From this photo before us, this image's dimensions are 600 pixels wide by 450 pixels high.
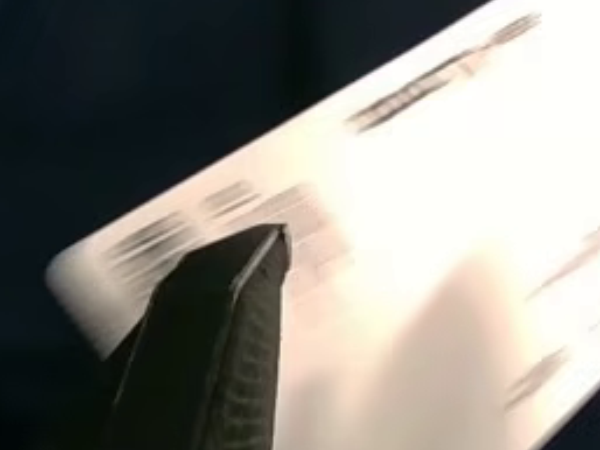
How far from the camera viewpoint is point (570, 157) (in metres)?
0.146

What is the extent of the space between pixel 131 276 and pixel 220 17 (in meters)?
0.059

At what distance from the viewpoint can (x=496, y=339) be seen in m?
0.129

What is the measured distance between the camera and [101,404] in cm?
7.1

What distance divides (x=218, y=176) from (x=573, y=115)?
0.061 metres

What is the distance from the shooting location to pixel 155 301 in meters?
0.080

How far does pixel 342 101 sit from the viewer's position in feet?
0.461

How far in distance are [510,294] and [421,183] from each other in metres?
0.021

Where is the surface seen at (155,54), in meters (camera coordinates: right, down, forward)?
(-0.024, -0.029, 0.157)

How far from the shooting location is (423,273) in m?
0.130

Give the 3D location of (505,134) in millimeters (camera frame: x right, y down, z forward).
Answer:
(33, -15, 144)

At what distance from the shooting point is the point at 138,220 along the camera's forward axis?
12.8cm

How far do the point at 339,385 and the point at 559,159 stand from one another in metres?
0.053

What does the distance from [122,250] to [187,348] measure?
0.055 metres

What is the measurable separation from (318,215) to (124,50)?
49 mm

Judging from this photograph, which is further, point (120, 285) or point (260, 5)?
point (260, 5)

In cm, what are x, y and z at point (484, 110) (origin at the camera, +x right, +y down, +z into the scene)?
(3.0, -1.8, 14.5)

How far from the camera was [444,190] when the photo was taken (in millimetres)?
137

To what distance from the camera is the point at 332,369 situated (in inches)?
4.83
